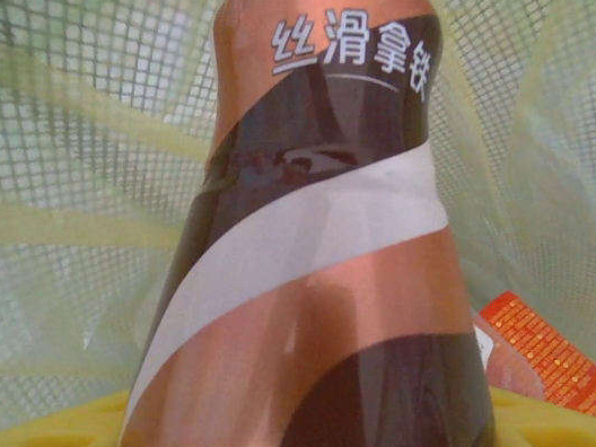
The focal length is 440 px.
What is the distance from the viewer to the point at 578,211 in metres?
0.182

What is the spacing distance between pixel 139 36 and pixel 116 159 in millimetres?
33

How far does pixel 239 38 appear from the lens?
0.238 ft

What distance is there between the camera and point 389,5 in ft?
0.230

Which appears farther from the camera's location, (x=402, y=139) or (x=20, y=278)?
(x=20, y=278)

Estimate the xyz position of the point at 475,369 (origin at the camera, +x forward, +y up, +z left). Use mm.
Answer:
(62, -21, -25)

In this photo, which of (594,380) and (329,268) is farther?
(594,380)

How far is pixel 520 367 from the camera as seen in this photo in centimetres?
17.9

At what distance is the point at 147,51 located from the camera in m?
0.101

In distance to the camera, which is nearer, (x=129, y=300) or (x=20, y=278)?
(x=20, y=278)

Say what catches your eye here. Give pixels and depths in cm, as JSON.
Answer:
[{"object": "brown bottle", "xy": [316, 305], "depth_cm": 5.5}, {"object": "orange-red label", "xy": [559, 360], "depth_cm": 18.9}]

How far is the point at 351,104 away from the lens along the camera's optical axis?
0.215 feet

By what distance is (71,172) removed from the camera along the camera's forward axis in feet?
0.346

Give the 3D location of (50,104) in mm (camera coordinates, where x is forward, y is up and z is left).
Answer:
(92, 25, 51)

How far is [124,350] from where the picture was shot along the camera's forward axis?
15.7 cm

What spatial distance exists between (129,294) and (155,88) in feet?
0.244

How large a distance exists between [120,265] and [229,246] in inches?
3.62

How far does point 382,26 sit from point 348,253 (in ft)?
0.121
